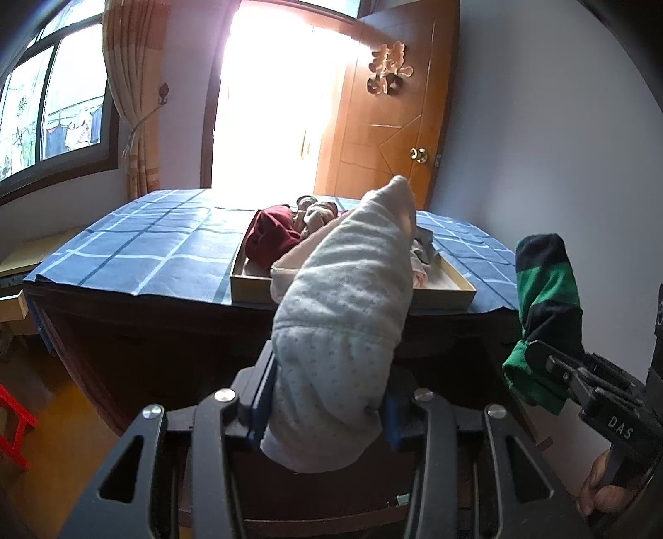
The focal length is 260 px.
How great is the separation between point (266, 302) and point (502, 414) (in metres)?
0.237

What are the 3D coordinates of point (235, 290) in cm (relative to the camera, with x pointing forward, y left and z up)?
(25.3, 9.2, -0.7)

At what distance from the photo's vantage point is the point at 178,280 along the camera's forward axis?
26.9 cm

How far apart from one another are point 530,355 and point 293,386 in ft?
0.529

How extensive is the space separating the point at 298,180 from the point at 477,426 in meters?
2.983

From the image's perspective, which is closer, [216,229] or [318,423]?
[318,423]

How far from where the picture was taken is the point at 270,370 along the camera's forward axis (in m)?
0.093

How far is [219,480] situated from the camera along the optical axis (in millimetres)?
43

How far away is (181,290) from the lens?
10.05 inches

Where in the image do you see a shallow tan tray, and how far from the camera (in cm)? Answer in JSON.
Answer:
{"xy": [257, 286], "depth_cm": 25.3}

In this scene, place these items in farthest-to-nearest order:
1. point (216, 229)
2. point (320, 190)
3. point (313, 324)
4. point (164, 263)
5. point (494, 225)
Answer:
1. point (320, 190)
2. point (494, 225)
3. point (216, 229)
4. point (164, 263)
5. point (313, 324)

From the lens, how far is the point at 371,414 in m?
0.084

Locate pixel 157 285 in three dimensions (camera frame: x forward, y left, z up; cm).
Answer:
(25.4, 19.6, -0.2)

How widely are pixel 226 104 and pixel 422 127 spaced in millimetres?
1640

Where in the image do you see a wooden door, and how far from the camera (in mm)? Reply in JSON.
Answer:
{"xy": [398, 125], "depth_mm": 990}

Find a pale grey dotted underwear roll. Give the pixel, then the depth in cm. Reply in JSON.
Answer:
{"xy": [344, 332], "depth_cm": 8.4}

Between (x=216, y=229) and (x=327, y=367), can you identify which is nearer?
(x=327, y=367)

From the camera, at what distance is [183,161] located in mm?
1108

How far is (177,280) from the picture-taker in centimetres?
27.0

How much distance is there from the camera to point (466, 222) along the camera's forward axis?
0.886m

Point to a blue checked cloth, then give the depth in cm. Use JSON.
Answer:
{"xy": [145, 245], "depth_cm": 33.8}
